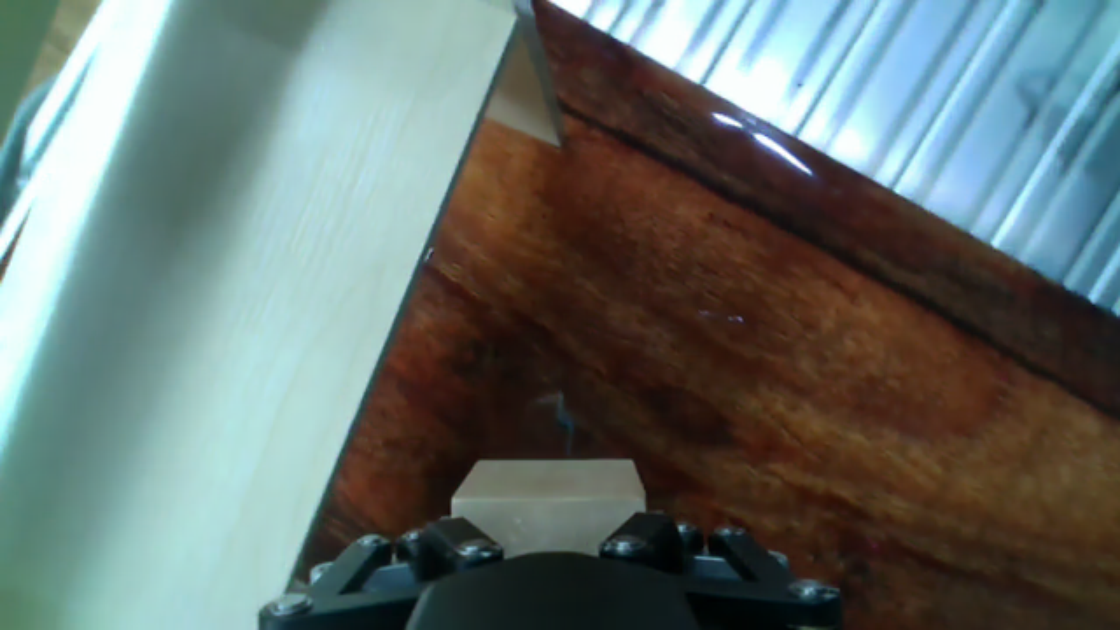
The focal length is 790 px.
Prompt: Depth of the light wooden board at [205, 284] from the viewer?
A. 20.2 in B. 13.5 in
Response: B

